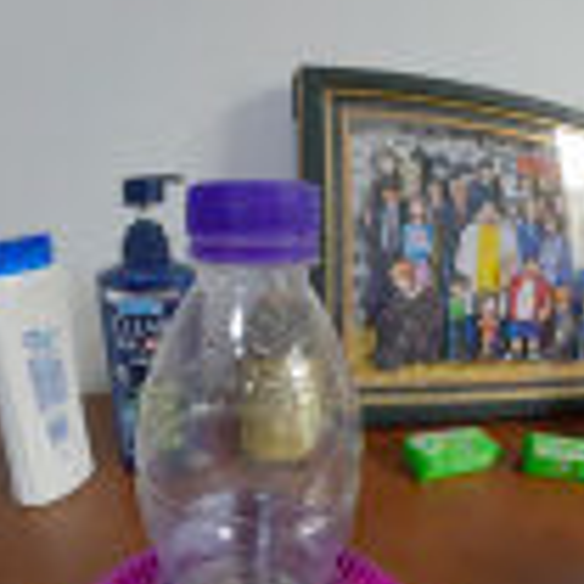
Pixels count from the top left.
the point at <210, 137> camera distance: 486 mm.
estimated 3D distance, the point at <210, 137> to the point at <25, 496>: 380 mm.
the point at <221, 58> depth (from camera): 470 mm.
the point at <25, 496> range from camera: 315 mm.
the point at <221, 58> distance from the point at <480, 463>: 463 mm.
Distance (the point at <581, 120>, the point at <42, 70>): 592 mm.
